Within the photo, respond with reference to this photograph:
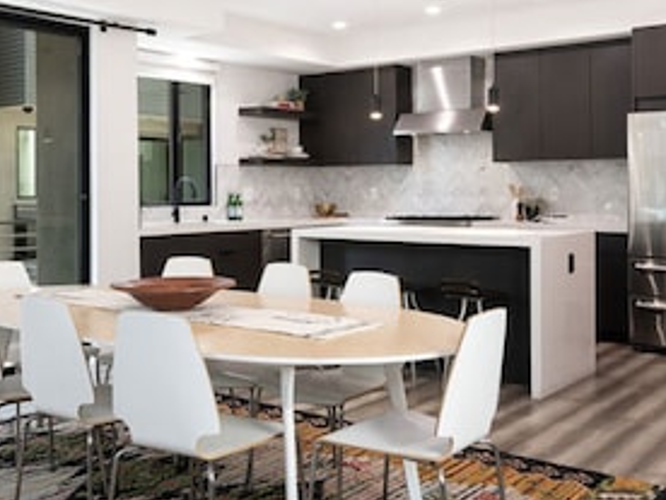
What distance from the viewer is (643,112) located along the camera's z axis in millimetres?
6401

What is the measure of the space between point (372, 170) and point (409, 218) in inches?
46.9

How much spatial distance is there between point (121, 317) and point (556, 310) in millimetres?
3253

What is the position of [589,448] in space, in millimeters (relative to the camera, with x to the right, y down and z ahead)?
(1189, 909, 4081)

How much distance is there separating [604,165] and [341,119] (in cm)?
255

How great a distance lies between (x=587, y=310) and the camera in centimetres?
557

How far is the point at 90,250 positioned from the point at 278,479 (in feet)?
9.62

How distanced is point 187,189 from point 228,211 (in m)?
0.45

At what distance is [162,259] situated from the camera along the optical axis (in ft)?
21.5

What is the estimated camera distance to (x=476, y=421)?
104 inches

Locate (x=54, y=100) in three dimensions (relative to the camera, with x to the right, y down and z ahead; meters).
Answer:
(-1.95, -1.05, 5.85)

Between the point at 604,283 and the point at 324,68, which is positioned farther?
the point at 324,68

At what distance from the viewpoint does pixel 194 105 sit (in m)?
7.73

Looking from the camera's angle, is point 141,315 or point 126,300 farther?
point 126,300

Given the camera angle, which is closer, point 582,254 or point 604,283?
point 582,254

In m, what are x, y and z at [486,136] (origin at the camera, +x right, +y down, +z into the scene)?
(1.41, -1.06, 7.86)

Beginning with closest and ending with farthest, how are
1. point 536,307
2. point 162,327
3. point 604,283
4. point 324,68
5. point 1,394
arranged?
point 162,327 < point 1,394 < point 536,307 < point 604,283 < point 324,68

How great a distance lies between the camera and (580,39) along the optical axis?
684cm

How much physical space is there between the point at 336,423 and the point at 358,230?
232 centimetres

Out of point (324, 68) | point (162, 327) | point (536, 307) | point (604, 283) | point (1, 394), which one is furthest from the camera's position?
point (324, 68)

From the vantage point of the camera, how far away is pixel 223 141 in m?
7.84

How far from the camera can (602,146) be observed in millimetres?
6866

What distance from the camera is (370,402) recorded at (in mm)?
4888
